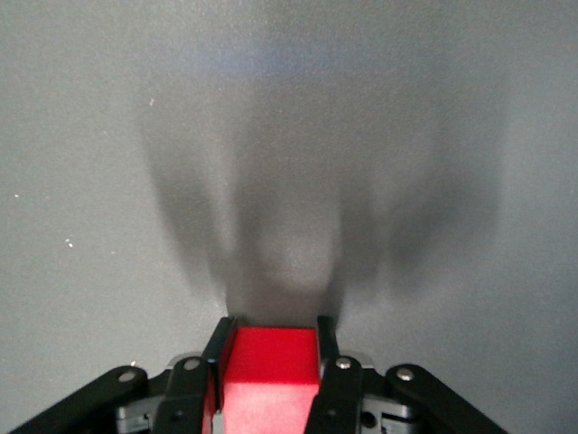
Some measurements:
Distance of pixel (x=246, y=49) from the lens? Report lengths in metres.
0.124 m
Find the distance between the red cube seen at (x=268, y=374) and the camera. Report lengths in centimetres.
11.9 cm
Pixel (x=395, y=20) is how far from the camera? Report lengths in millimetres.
120 mm
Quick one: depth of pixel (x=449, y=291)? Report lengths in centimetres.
14.9 cm
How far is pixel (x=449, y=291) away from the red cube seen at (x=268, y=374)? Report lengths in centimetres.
8.4 cm
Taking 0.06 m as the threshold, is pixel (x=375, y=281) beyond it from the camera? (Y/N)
Y
